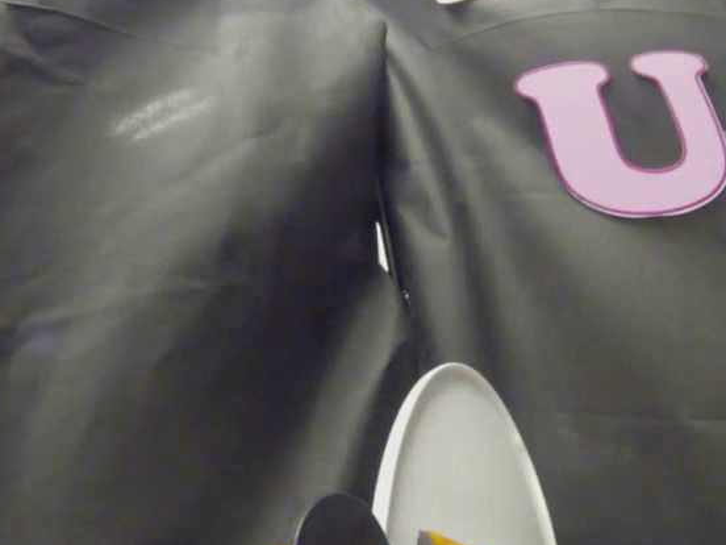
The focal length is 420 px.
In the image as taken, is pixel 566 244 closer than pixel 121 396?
No

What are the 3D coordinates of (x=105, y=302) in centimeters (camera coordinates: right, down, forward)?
(-17.5, 1.5, 25.0)

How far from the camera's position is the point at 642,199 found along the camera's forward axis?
1.588 ft

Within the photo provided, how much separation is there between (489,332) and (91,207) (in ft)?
1.588

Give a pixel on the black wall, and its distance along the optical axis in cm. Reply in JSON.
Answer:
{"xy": [53, 299], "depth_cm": 23.0}

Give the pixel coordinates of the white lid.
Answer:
(463, 464)

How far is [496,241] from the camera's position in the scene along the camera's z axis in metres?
0.559

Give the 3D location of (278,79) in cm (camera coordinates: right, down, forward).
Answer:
(-10.0, -26.8, 44.8)

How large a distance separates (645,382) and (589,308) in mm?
135

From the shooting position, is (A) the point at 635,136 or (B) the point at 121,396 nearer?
(B) the point at 121,396

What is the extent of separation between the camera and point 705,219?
0.430 m

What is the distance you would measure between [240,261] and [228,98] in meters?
0.210

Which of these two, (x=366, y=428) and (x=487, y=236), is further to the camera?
(x=487, y=236)

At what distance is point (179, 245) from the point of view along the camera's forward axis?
0.976 ft

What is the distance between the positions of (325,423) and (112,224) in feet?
0.947

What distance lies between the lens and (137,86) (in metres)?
0.330

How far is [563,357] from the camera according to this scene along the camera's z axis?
49.8 cm

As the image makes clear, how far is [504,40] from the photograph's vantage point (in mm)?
630

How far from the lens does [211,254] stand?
0.316m
